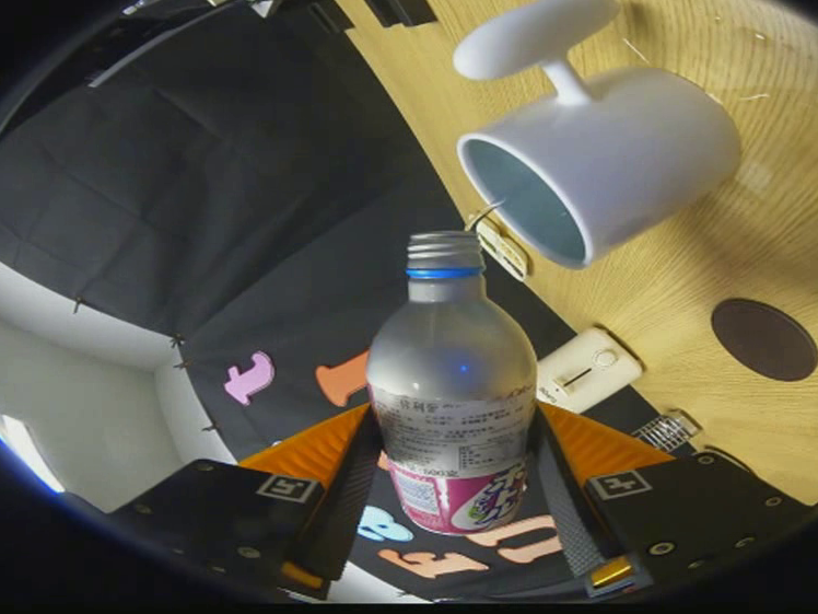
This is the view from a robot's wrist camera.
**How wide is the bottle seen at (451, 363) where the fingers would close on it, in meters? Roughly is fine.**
0.06 m

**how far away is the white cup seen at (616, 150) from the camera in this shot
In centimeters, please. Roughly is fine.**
9 cm

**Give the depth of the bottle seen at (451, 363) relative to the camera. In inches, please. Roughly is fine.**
4 in

